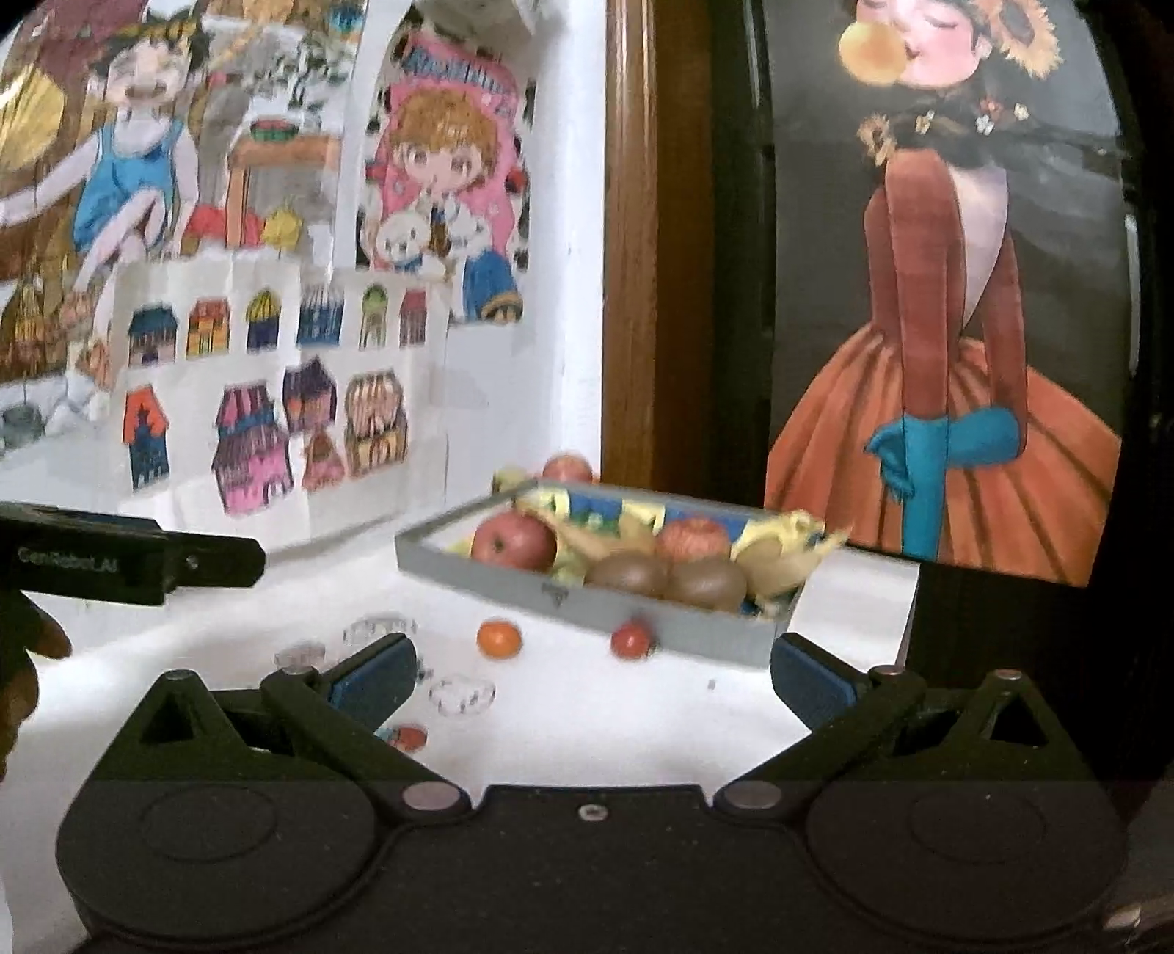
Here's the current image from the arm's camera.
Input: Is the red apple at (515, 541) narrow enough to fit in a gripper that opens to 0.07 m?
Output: Yes.
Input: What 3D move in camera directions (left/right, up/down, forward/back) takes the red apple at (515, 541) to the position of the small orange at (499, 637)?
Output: Left by 0.003 m, down by 0.062 m and back by 0.068 m.
